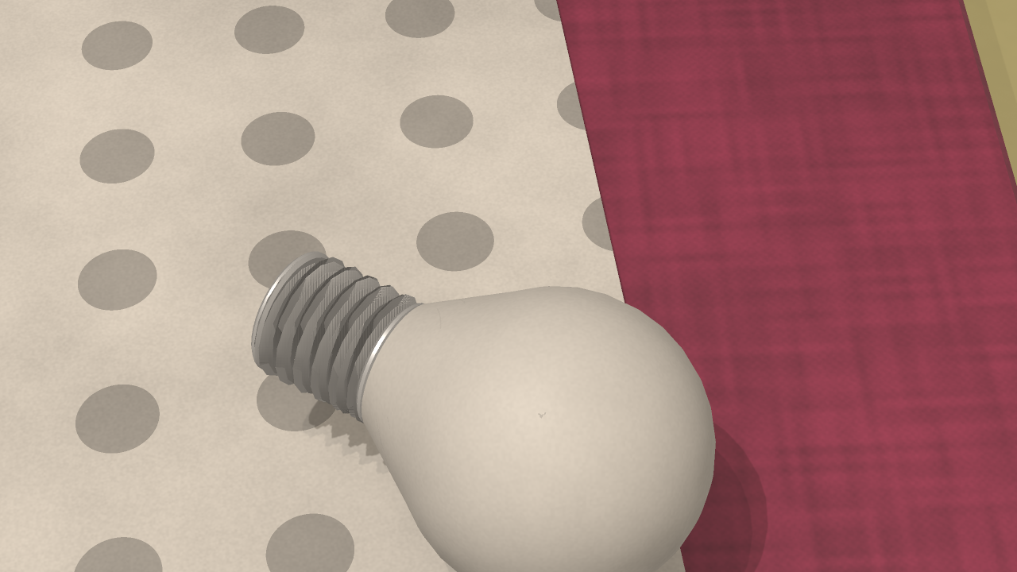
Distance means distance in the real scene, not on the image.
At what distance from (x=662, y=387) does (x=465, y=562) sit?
0.045m

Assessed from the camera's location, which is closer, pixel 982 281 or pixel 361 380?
pixel 361 380

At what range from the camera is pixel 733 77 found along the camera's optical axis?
42.6 centimetres

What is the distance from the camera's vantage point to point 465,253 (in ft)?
1.280

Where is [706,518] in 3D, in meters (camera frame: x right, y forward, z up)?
(0.038, 0.350, -0.045)

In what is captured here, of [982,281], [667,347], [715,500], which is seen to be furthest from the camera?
[982,281]

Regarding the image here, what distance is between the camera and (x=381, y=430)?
321 mm

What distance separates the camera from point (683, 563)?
0.344m

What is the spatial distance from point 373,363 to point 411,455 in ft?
0.069

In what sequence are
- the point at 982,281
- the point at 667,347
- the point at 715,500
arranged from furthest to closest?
the point at 982,281 → the point at 715,500 → the point at 667,347

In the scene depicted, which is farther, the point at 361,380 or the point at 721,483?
the point at 721,483

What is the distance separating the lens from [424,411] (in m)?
0.309

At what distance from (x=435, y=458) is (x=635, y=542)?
0.037 meters

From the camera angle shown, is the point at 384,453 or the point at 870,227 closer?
the point at 384,453

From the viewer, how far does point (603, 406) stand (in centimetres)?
29.8

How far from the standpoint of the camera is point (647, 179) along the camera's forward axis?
0.406 m

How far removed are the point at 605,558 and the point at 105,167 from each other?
16.6cm

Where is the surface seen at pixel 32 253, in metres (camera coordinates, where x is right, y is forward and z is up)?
(-0.103, 0.392, 0.007)

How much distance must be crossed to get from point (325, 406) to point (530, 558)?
78 mm

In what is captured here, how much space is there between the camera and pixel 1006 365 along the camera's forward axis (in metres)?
0.372

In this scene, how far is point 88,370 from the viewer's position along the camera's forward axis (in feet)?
1.221

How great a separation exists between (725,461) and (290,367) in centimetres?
8.9

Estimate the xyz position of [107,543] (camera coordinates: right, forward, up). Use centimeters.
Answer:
(-7.7, 34.6, -4.9)
